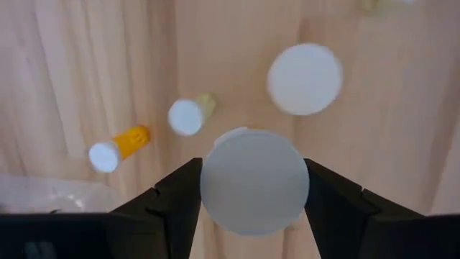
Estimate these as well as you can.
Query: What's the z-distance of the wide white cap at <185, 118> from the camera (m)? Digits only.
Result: 0.169
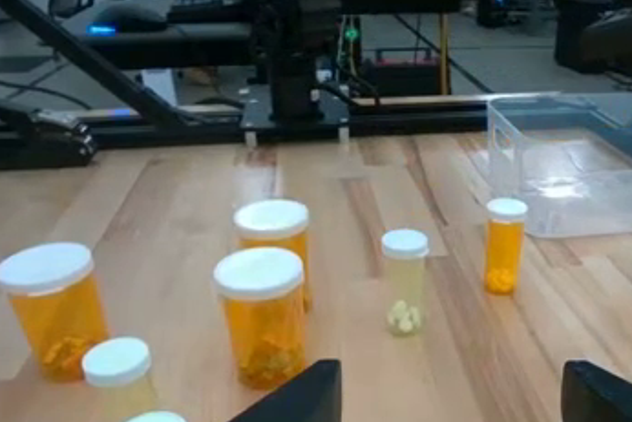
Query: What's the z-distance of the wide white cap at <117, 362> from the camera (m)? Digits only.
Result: 0.250
